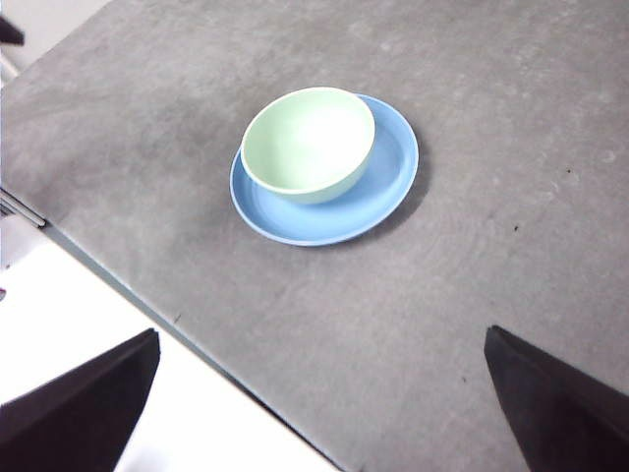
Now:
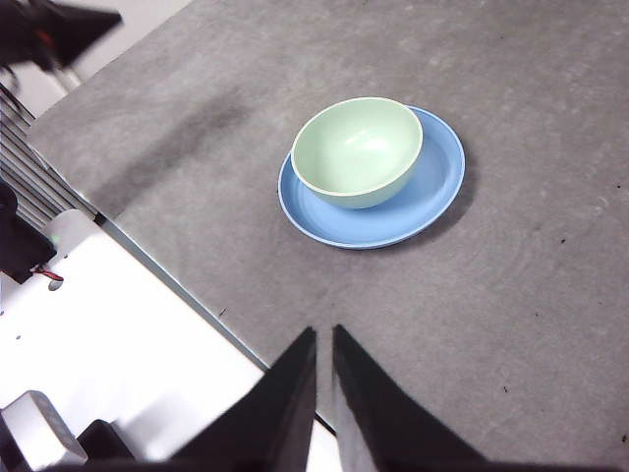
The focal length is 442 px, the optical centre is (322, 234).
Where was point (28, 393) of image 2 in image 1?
out of view
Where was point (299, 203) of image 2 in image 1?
[253, 200]
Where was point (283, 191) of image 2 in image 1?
[235, 188]
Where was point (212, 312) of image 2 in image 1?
[167, 318]
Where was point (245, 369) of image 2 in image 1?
[204, 376]
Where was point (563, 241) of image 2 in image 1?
[516, 228]
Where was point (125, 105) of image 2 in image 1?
[64, 100]
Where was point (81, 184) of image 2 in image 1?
[20, 187]
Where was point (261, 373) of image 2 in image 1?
[222, 379]
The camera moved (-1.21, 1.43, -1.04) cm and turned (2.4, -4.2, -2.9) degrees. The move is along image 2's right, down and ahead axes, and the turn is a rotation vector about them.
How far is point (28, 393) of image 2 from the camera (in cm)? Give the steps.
Match in image 1: out of view, so can't triangulate
Estimated depth ~ 33.0 cm
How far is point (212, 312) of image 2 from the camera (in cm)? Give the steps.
Match in image 1: (167, 318)
Lens distortion: small
With the camera's turn undone = (167, 318) rotated by (-2.4, 4.2, 2.9) degrees = (197, 328)
Shift in y = 328 - 312 = 16 px
Pixels from centre = 328 - 234 = 94 px
Depth = (focal length * move down - pixels from centre * move ahead) / shift = (442 * 1.43 - 94 * (-1.04)) / 16 = (632.06 - (-97.76)) / 16 = 729.82 / 16 = 45.6 cm
